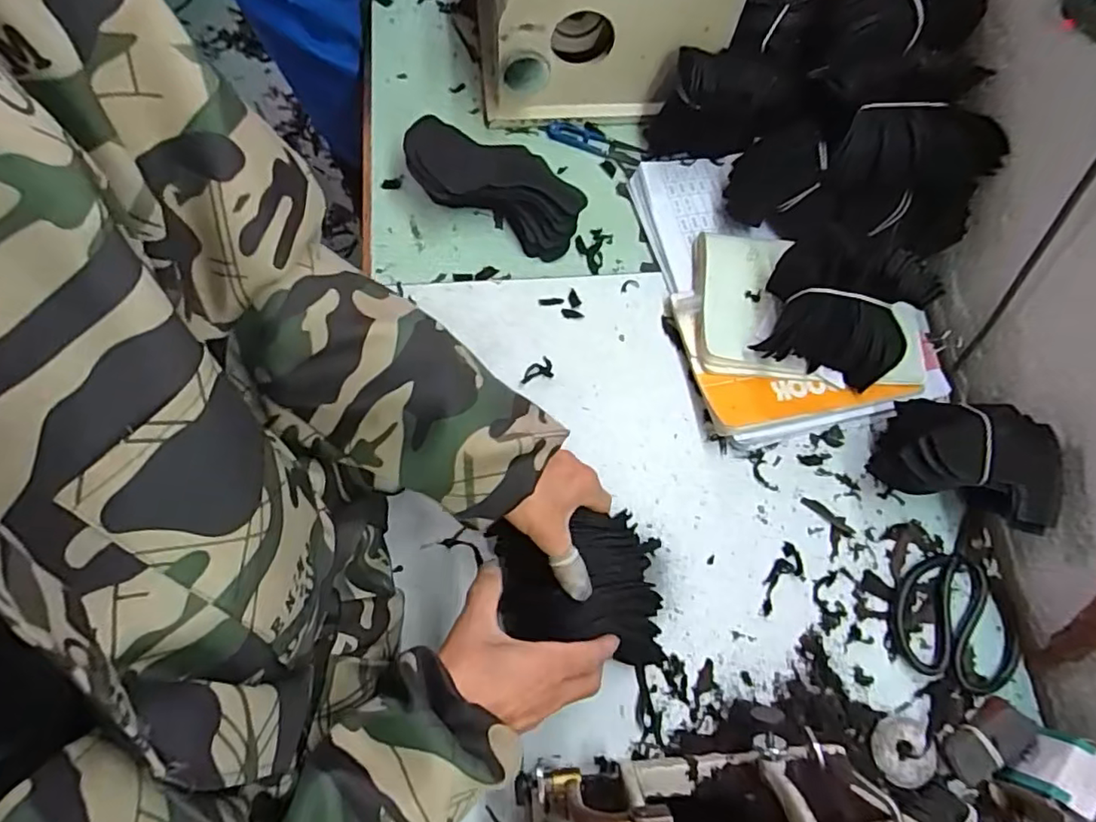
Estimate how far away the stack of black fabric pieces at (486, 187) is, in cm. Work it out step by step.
Opposite edges: (405, 133), (576, 232)
Real span ≈ 19.1 cm
Apparent span = √((576 − 405)² + (232 − 133)²) = 198 px
Focal length ≈ 590 px
Distance = focal length × real span ÷ apparent span = 590 × 19.1 ÷ 198 = 56.9 cm
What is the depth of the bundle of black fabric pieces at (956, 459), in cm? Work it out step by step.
Opposite edges: (875, 440), (1062, 500)
Real span ≈ 16.1 cm
Apparent span = √((1062 − 875)² + (500 − 440)²) = 196 px
Distance = focal length × real span ÷ apparent span = 590 × 16.1 ÷ 196 = 48.5 cm
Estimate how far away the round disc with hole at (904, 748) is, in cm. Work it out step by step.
Opposite edges: (904, 716), (904, 789)
Real span ≈ 5.7 cm
Apparent span = 789 − 716 = 73 px
Distance = focal length × real span ÷ apparent span = 590 × 5.7 ÷ 73 = 46.1 cm
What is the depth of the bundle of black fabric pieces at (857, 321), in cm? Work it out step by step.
Opposite edges: (765, 286), (906, 337)
Real span ≈ 12.7 cm
Apparent span = √((906 − 765)² + (337 − 286)²) = 150 px
Distance = focal length × real span ÷ apparent span = 590 × 12.7 ÷ 150 = 50.0 cm
